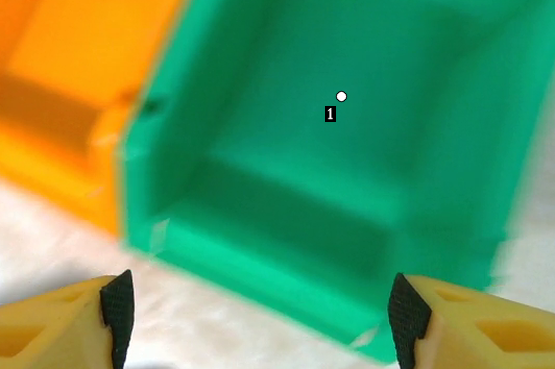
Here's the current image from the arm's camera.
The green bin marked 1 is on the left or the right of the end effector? Right.
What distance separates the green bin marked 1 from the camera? 20.6cm.
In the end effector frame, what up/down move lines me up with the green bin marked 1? Up by 0.3cm.
